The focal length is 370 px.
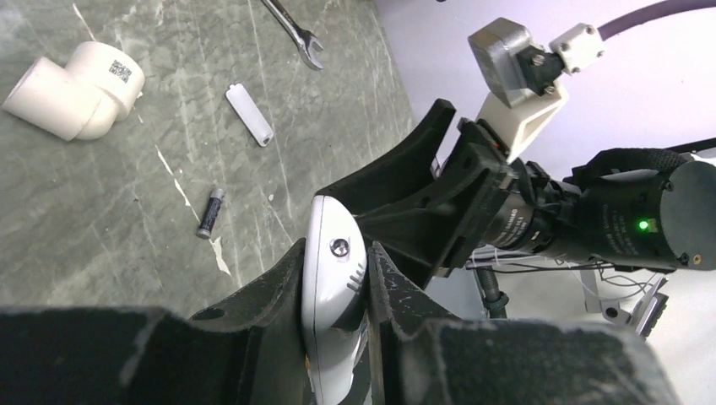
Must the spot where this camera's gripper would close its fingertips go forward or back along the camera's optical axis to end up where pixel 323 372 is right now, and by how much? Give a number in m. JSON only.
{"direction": "back", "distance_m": 0.039}

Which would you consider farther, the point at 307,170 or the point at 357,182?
the point at 307,170

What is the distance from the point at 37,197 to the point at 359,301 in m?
0.200

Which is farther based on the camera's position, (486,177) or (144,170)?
(144,170)

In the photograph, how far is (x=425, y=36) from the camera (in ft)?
2.405

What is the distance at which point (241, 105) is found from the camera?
34.0 cm

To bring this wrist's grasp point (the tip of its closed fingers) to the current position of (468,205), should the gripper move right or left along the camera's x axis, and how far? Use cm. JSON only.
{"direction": "right", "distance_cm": 6.7}

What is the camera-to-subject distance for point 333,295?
102 mm

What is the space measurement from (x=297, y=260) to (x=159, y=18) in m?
0.270

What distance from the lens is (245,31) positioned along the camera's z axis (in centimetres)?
36.9

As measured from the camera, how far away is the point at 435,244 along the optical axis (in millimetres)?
225

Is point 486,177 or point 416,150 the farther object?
point 416,150

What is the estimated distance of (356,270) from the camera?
10.7cm

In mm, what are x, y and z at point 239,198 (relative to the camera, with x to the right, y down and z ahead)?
(-104, -5, 322)

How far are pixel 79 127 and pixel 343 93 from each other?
1.233ft

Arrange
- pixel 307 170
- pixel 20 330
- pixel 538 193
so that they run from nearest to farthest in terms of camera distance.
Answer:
1. pixel 20 330
2. pixel 538 193
3. pixel 307 170

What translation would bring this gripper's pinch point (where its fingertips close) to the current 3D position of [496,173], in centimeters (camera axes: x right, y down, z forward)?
(7.9, -3.4, 4.0)

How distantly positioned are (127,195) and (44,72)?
0.272 feet

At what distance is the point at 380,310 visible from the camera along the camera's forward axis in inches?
3.25

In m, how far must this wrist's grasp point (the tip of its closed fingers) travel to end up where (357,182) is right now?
0.122

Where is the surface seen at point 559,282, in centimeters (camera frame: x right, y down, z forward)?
(52.7, 20.2, 94.2)

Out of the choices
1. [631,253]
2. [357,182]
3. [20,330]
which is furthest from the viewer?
[357,182]

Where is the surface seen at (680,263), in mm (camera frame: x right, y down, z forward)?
(159, 29, 177)

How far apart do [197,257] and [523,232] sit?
234 millimetres

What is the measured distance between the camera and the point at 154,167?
0.847 feet

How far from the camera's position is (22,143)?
0.195 metres

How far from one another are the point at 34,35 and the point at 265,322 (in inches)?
9.89
